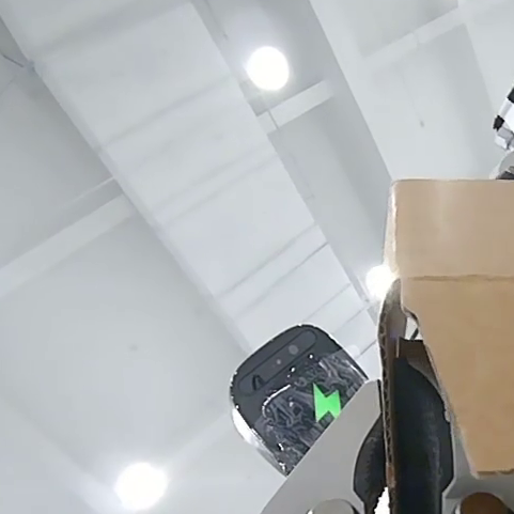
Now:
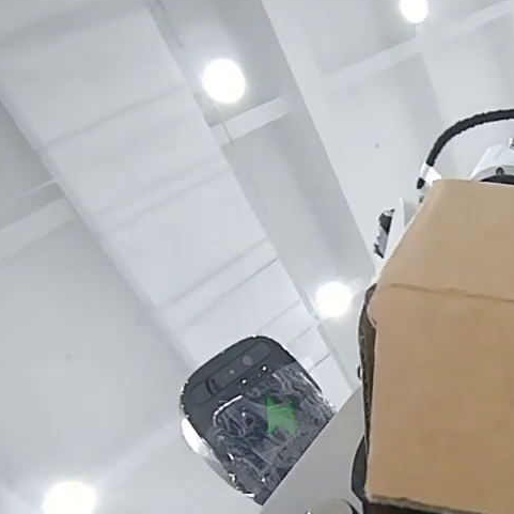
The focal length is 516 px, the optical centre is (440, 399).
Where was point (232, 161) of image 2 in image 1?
[279, 149]
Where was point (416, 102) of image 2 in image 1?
[459, 75]
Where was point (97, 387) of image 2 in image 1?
[163, 375]
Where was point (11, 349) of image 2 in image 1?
[83, 342]
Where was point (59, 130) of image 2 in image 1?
[115, 129]
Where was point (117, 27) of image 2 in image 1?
[163, 22]
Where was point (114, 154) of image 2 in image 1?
[168, 149]
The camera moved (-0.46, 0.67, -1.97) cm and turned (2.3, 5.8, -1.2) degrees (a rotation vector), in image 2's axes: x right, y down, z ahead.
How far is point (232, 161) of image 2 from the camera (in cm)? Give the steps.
Same point in image 1: (279, 149)
Lens distortion: too large to triangulate
Depth ≈ 342.1 cm
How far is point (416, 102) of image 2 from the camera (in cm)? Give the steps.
Same point in image 1: (459, 75)
Lens distortion: too large to triangulate
Depth ≈ 420.4 cm
